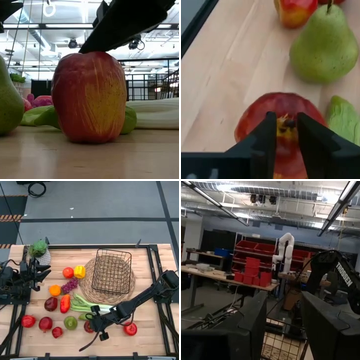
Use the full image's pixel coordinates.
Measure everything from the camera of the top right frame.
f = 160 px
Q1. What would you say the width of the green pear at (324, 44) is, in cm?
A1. 6.8 cm

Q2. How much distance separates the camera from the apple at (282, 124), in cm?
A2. 10.2 cm

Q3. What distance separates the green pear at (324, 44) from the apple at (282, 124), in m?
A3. 0.094 m

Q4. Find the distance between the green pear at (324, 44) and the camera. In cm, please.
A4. 15.4 cm

